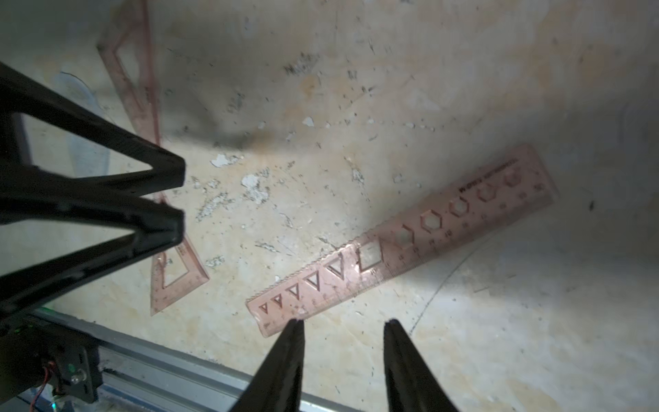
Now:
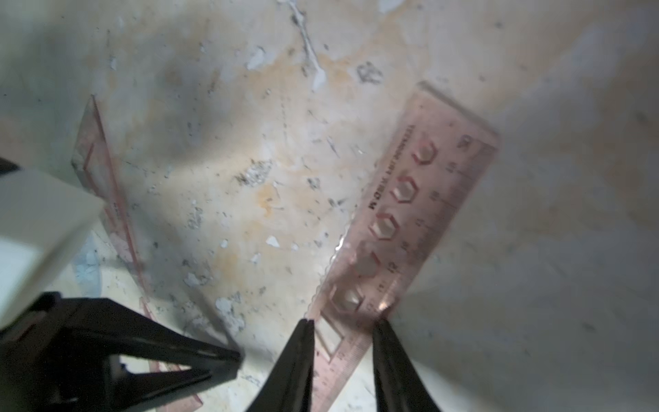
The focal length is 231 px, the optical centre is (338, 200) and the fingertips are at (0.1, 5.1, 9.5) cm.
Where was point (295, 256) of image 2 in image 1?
[326, 134]
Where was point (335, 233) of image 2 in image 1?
[363, 114]
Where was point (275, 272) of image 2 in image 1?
[306, 148]
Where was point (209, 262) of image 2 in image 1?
[243, 143]
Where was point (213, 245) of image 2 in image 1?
[250, 127]
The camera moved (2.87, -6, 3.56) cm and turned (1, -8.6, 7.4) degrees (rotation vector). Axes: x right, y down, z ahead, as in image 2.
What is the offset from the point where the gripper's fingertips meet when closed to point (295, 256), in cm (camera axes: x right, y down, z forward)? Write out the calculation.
Match in image 1: (326, 134)
Lens distortion: small
With the camera's turn undone = (326, 134) rotated by (-1, 8.6, -7.4) degrees = (352, 138)
Parallax in y = 138 − 256 = -118 px
Pixels from centre = 138 − 200 = -62 px
Depth = (focal length × move down − pixels from centre × move ahead) / parallax = (231 × (-6) − (-62) × 3.56) / (-118) = (-1386 − (-220.72)) / (-118) = -1165.28 / (-118) = 9.9 cm
Right of the camera ≈ -1.9 cm
Down from the camera ≈ 2.2 cm
From the fingertips = (right, down, depth) − fingertips = (-1.9, 2.2, 9.9) − (0.1, 5.1, 9.5) = (-2.0, -2.9, 0.4) cm
Would closing now pinch that exact spot? no
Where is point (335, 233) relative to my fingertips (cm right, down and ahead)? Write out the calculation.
Match in image 1: (363, 114)
Lens distortion: small, but non-square pixels can throw off triangulation
Depth by eye ≈ 9.6 cm
Right of the camera = (x − centre x) × depth / focal length = (335 − 338) × 9.6 / 231 = -0.1 cm
Down from the camera = (y − centre y) × depth / focal length = (233 − 200) × 9.6 / 231 = 1.4 cm
From the fingertips = (right, down, depth) − fingertips = (-0.1, 1.4, 9.6) − (0.1, 5.1, 9.5) = (-0.2, -3.7, 0.1) cm
Would closing now pinch that exact spot? no
